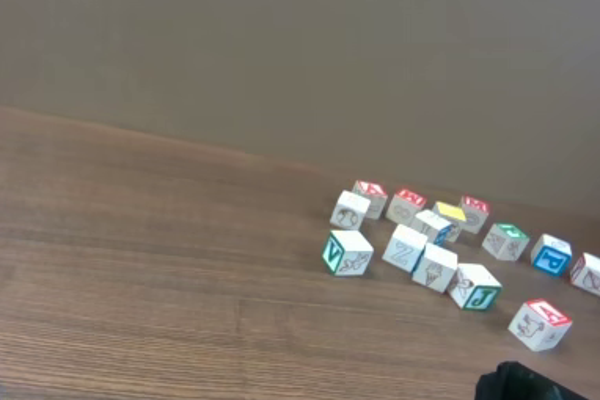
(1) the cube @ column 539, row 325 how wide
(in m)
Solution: 0.038 m.
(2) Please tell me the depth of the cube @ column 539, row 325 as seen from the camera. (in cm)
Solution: 42.0 cm.
